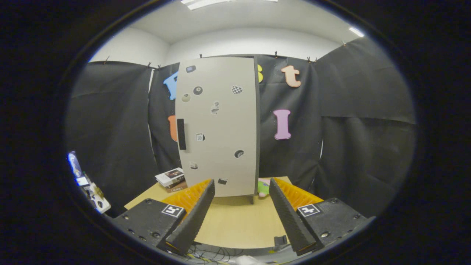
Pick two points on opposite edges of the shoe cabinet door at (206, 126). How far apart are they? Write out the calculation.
Actual size ~ 37.0 cm
Opposite edges: (176, 126), (260, 126)
Apparent size = 260 - 176 = 84 px
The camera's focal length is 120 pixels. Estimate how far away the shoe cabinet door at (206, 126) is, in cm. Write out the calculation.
Distance = focal length * actual size / apparent size = 120 * 37.0 / 84 = 52.9 cm
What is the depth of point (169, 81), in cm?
103.7
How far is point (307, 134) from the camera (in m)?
1.029
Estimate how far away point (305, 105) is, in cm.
99.0
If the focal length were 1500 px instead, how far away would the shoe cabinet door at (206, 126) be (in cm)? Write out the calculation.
Distance = focal length * actual size / apparent size = 1500 * 37.0 / 84 = 660.7 cm
